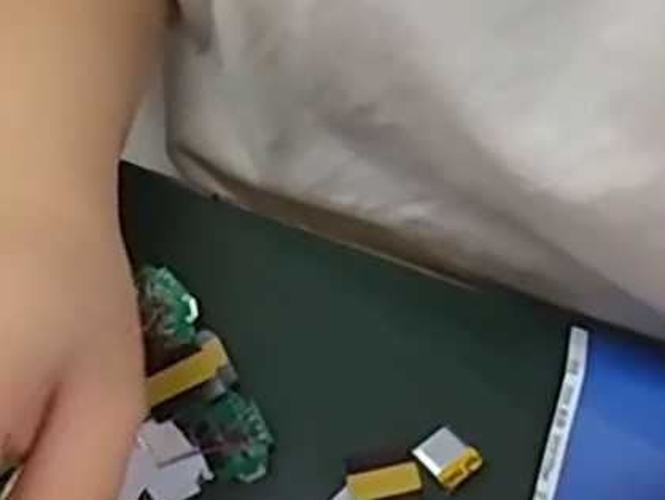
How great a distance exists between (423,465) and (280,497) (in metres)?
0.043

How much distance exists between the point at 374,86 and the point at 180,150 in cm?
13.5

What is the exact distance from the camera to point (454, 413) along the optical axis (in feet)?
1.084

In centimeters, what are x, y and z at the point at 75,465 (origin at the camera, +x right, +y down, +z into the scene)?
(-5.3, 4.5, 22.6)

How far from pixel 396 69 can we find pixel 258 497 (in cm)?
13.6

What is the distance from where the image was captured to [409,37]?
0.804 feet

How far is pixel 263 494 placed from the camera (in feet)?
1.052

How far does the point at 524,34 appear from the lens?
0.779 feet

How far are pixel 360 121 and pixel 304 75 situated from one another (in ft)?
0.063

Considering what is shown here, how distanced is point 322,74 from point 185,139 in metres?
0.111

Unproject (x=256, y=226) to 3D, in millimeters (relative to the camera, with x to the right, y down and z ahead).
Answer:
(-25, -8, 369)

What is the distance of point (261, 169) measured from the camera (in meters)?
0.345

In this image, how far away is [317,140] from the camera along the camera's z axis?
0.318m

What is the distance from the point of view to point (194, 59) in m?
0.380

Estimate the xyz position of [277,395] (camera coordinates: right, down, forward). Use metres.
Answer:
(-0.017, 0.045, 0.338)

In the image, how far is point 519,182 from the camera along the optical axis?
254 millimetres

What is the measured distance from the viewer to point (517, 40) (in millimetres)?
238
